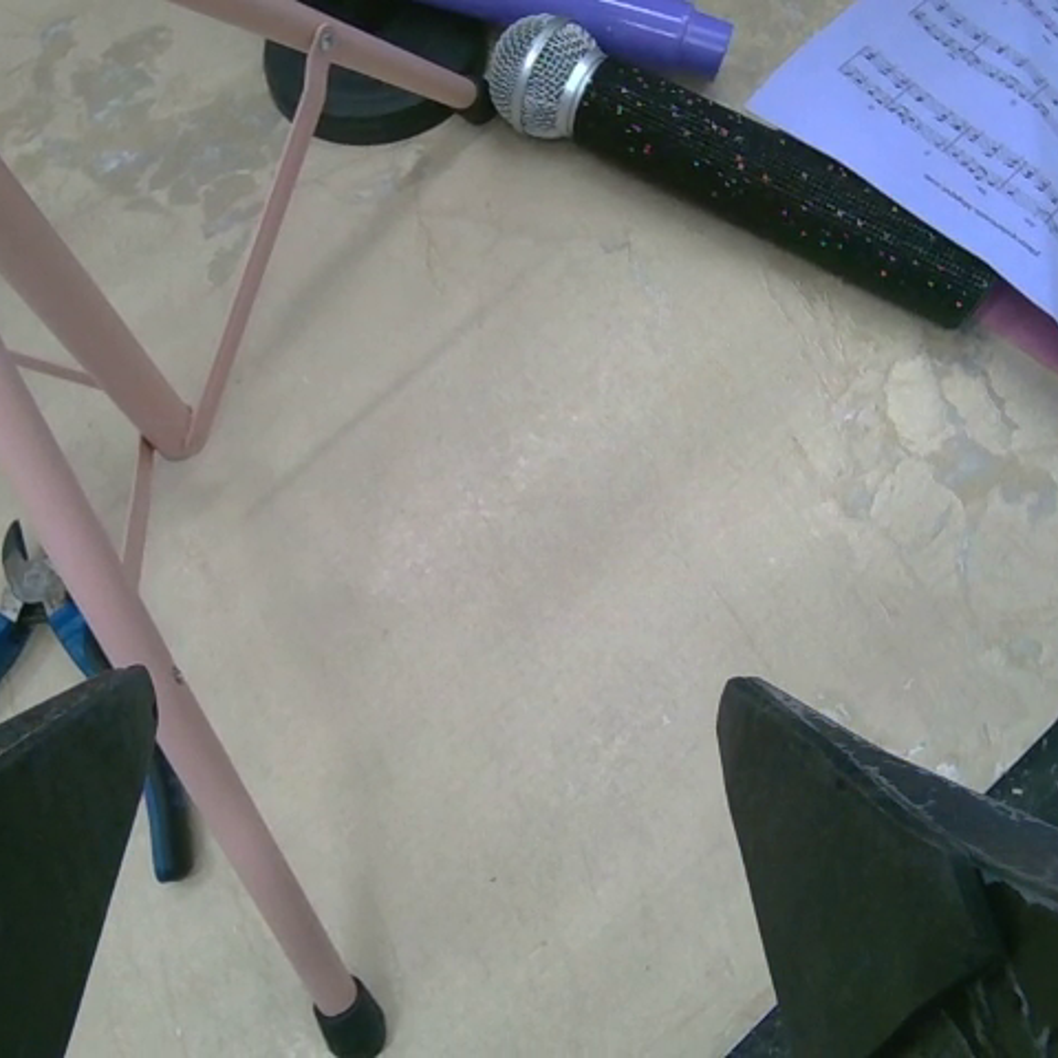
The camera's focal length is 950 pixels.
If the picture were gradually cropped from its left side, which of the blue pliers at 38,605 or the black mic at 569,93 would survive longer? the black mic
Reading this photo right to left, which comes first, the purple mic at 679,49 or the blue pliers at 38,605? the purple mic
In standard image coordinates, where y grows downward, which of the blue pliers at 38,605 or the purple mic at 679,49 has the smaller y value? the purple mic
